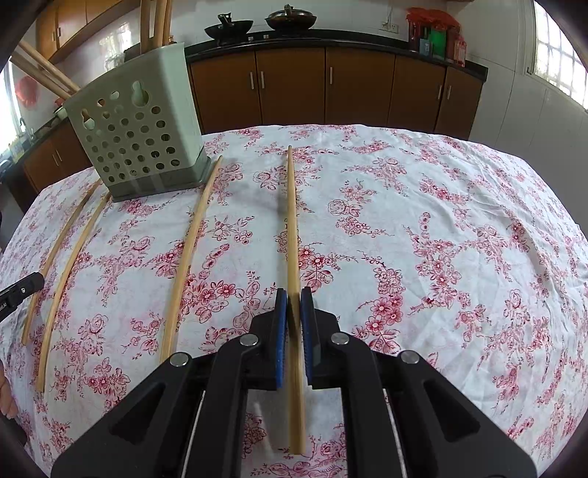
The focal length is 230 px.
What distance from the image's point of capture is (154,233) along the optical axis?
6.78 inches

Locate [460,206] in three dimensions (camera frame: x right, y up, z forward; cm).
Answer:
(17.1, 3.3, 18.6)

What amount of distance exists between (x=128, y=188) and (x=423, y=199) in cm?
31.2

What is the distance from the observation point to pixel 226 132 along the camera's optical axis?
0.30 m

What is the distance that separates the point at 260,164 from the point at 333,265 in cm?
14.3

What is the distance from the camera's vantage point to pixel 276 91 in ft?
3.58

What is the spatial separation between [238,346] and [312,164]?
199mm

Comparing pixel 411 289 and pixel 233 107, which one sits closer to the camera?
pixel 411 289

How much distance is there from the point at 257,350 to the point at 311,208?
132 millimetres

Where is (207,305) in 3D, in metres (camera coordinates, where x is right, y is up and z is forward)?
(-0.054, -0.041, 0.130)

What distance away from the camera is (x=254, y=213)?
182 mm

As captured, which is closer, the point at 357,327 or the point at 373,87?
the point at 357,327

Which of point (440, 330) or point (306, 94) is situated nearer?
point (440, 330)

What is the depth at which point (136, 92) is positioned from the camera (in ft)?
0.40

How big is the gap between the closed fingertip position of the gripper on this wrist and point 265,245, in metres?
0.05

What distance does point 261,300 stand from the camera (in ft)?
0.43

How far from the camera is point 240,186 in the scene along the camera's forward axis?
0.21m

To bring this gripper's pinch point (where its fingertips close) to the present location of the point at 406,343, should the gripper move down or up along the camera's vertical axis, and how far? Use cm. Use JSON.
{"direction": "down", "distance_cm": 2.4}

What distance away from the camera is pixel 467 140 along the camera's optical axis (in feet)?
4.13

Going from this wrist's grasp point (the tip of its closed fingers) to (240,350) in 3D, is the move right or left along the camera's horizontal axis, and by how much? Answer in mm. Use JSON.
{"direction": "left", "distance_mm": 19}

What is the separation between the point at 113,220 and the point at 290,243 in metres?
0.20

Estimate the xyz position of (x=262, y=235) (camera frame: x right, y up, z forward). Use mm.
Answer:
(-23, 2, 167)

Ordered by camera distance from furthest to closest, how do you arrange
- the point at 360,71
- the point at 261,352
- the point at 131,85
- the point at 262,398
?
the point at 360,71
the point at 131,85
the point at 262,398
the point at 261,352

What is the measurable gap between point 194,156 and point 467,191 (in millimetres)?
302

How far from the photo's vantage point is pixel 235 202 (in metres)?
0.19

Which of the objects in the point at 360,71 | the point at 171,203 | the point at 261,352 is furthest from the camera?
the point at 360,71

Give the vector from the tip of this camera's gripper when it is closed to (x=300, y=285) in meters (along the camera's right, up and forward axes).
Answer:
(0.003, 0.008, 0.009)
